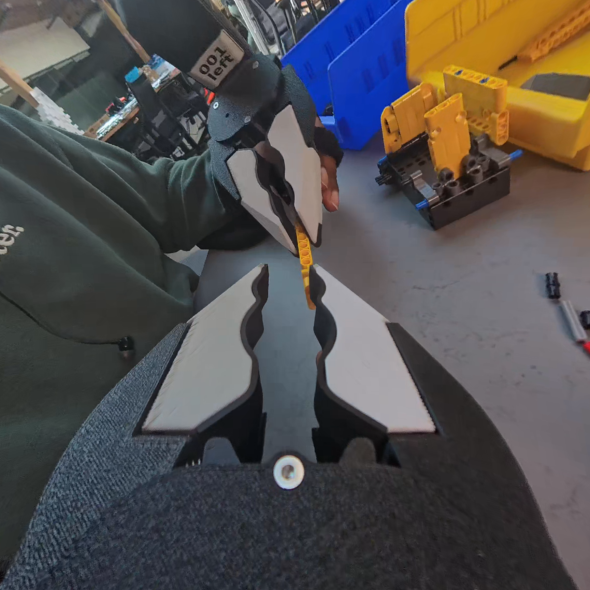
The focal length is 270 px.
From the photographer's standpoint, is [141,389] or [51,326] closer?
[141,389]

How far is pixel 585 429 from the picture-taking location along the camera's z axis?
126 mm

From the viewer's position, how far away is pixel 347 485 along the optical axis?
0.050 metres

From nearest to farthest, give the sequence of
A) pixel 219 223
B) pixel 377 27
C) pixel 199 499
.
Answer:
1. pixel 199 499
2. pixel 377 27
3. pixel 219 223

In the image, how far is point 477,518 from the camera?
0.049m

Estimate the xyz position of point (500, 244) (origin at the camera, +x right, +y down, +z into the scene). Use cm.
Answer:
(14.3, -3.5, 19.4)

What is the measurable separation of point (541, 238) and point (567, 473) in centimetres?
13.7

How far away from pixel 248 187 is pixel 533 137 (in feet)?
0.656

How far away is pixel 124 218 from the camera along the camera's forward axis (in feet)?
0.994

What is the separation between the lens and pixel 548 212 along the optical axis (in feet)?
0.622

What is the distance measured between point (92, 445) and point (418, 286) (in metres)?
0.206

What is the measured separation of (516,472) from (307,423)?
0.151 meters

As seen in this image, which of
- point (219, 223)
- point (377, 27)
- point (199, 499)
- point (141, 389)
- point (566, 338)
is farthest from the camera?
point (219, 223)

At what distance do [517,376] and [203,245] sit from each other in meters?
0.401

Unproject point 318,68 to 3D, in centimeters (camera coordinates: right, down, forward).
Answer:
(3.8, -37.9, 46.0)

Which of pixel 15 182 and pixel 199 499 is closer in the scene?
pixel 199 499

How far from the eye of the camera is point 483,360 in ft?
0.526

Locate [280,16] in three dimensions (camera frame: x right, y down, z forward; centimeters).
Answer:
(-14.8, -273.9, 269.5)

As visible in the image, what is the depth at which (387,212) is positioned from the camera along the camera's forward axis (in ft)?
0.885

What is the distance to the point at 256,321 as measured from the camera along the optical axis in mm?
103

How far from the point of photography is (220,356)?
3.18 inches

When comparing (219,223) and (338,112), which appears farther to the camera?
(219,223)

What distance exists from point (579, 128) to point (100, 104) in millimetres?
6308
